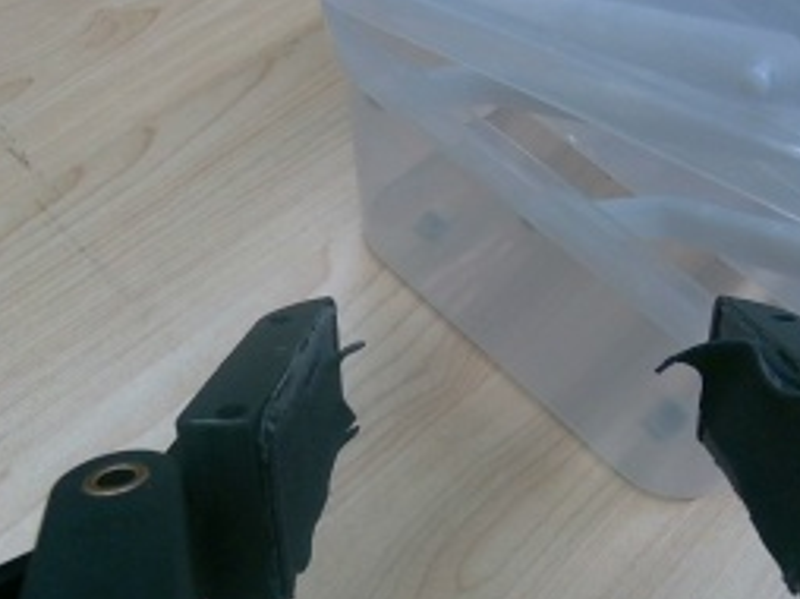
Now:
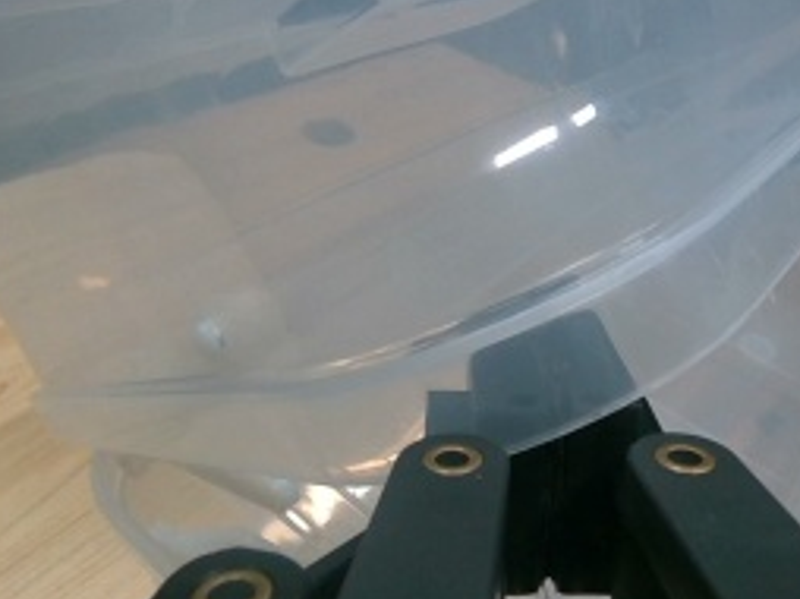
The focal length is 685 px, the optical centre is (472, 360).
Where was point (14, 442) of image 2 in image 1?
[178, 64]
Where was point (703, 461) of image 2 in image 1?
on the gripper
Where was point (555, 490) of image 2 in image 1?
moved
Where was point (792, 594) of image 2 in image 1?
on the gripper
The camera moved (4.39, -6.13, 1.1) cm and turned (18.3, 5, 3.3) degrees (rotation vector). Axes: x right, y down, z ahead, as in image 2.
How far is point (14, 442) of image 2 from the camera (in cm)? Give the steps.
Match in image 1: (178, 64)
Lens distortion: small
Without the rotation = (178, 64) rotated by (-18.3, -5, -3.3) degrees = (120, 310)
Disparity in y = 310 − 442 = -132 px
Pixels from centre = 310 − 360 = -50 px
Depth = (focal length × move down − pixels from centre × move ahead) / disparity = (685 × (-6.13) − (-50) × 1.1) / (-132) = (-4199.05 − (-55)) / (-132) = -4144.05 / (-132) = 31.4 cm
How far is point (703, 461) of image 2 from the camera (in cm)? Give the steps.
Match in image 1: it moves with the camera, so can't triangulate
Estimated depth ≈ 7.7 cm
